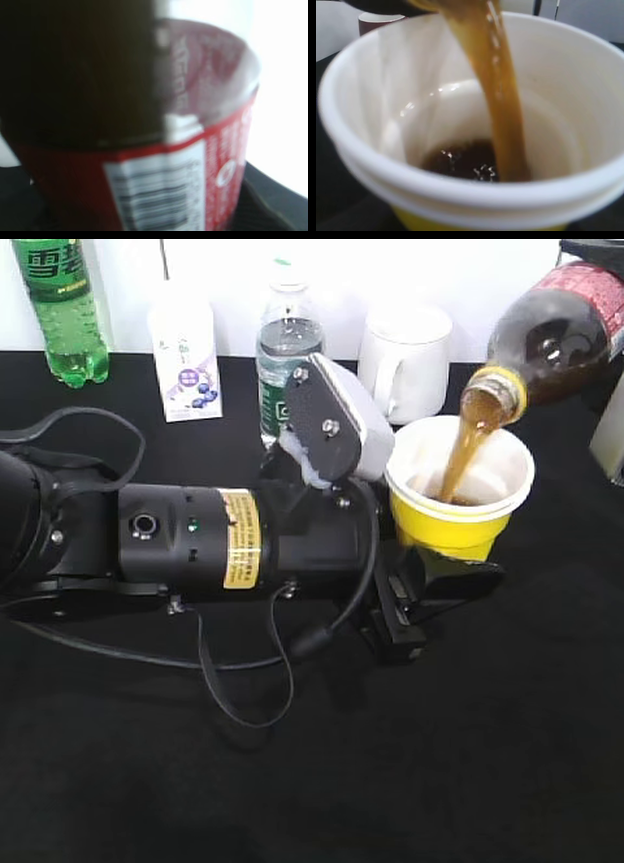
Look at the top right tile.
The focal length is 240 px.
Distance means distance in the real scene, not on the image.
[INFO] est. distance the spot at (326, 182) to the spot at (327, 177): 7 mm.
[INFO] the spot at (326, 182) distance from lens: 229 mm.
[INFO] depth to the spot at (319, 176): 235 mm.
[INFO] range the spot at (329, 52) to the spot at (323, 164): 293 mm.
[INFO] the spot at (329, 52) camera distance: 459 mm.
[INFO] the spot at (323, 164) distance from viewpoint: 247 mm.
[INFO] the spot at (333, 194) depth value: 220 mm.
